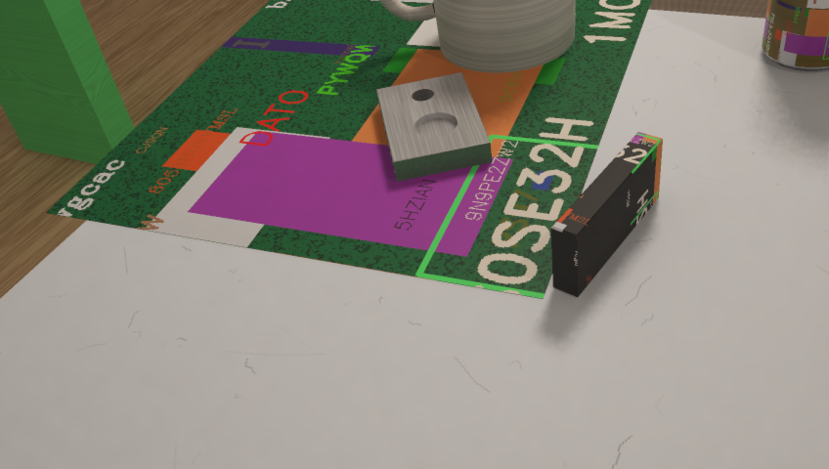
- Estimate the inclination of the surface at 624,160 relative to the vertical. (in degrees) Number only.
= 90
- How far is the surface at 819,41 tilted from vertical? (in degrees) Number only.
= 0
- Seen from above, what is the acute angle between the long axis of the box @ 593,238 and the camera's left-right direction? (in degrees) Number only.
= 52
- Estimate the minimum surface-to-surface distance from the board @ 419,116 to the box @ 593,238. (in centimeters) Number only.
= 8.1
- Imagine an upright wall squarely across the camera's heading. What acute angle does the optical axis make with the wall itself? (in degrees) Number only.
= 50
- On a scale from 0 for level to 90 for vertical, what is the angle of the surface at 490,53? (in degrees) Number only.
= 89
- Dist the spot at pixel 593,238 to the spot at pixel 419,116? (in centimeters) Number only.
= 15.7
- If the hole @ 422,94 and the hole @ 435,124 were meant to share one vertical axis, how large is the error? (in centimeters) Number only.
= 3.5
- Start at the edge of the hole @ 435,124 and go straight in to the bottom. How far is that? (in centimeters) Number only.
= 0.4
